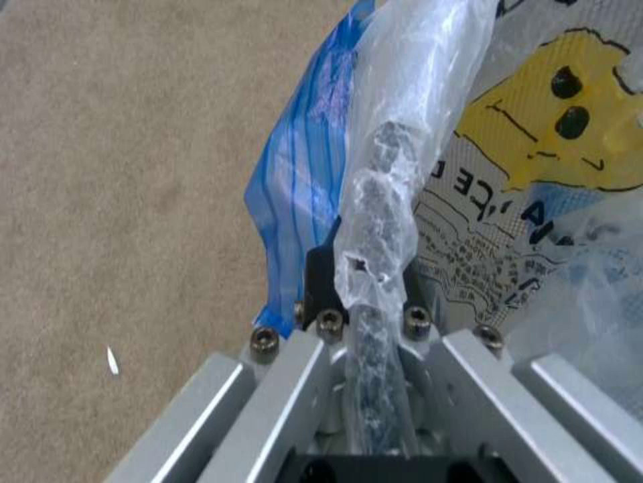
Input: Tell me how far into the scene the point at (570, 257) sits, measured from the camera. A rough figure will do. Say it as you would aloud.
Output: One hundred ninety-seven millimetres
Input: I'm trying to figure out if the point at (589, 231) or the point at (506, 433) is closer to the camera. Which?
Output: The point at (506, 433)
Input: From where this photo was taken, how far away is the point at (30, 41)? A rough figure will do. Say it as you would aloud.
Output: Five hundred thirty millimetres
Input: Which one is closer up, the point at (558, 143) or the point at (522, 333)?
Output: The point at (558, 143)
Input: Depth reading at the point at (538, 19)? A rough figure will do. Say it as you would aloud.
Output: One hundred forty millimetres
